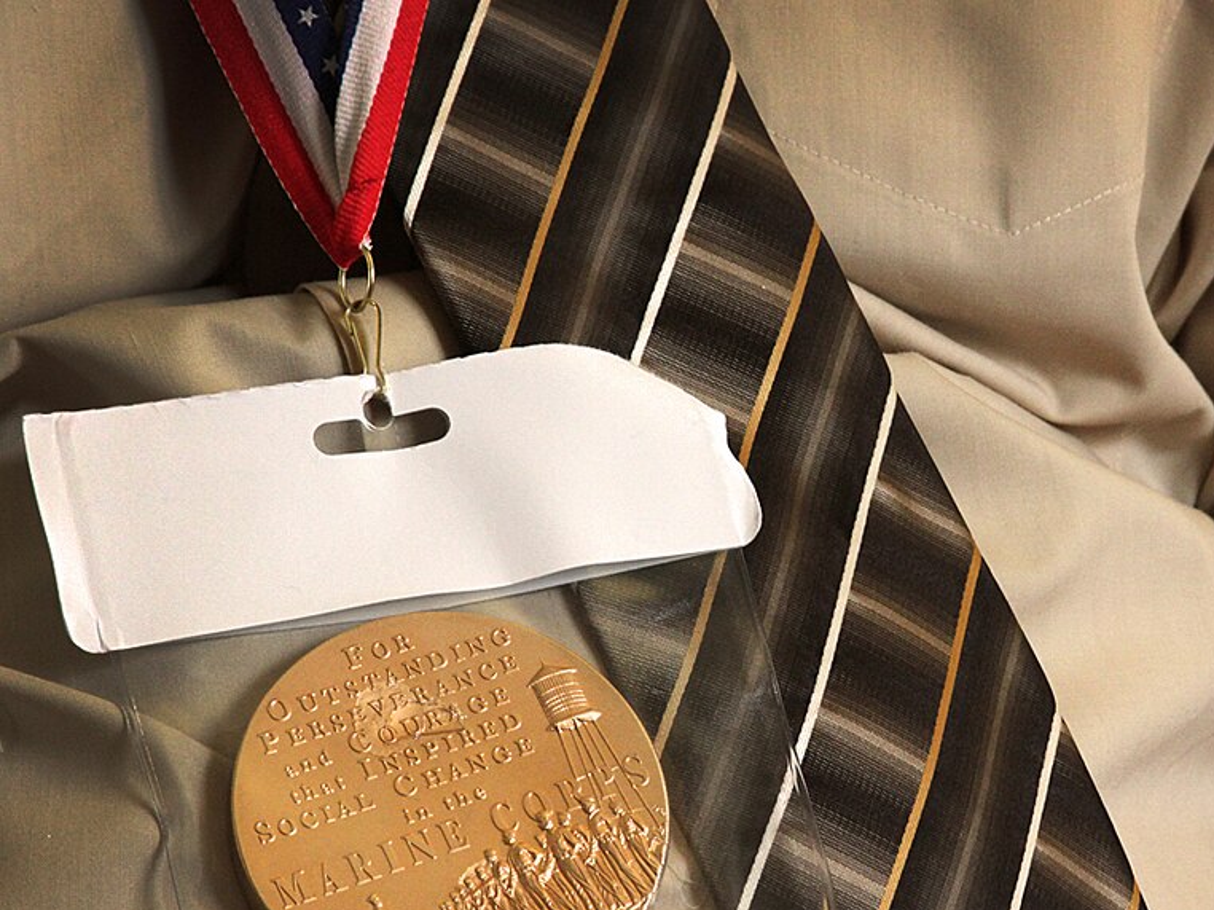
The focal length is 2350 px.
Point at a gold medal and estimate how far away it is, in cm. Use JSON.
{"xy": [450, 818], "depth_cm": 39.6}
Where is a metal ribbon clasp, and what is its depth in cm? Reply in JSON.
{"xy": [360, 345], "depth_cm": 43.4}
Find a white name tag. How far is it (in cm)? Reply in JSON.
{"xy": [378, 512], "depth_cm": 41.3}
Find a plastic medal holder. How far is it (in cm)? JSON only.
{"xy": [442, 749], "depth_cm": 40.0}
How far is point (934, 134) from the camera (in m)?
0.502
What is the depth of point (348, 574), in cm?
40.7
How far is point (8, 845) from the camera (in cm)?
40.2
